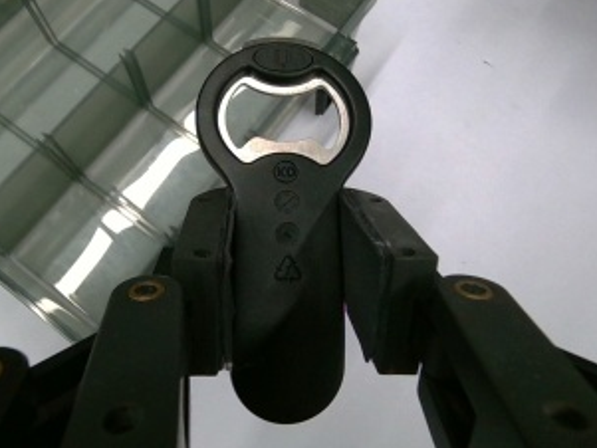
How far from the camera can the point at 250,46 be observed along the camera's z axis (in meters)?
0.101

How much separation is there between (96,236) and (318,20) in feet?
0.526

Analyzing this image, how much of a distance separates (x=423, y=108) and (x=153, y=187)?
0.469ft

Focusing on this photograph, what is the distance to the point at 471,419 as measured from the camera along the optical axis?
2.74 inches

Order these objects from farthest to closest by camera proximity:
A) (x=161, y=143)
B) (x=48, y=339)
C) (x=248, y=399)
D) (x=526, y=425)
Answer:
1. (x=161, y=143)
2. (x=48, y=339)
3. (x=248, y=399)
4. (x=526, y=425)

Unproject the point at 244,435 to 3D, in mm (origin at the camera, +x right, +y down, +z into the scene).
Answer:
(-22, 87, 175)

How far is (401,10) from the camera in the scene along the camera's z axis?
24.6 cm

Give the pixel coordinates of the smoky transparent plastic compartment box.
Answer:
[26,157]

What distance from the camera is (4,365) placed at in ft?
0.188

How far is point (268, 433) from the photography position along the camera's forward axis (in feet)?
0.579

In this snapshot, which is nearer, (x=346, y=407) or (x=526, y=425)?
(x=526, y=425)

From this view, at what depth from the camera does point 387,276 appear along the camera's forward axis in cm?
7.9

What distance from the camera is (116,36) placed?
0.714 ft

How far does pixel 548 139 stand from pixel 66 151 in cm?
23.4

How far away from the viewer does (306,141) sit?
100mm

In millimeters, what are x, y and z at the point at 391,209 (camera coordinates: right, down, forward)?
(20, -3, 97)

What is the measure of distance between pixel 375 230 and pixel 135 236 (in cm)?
13.7

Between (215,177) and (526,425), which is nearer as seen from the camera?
(526,425)
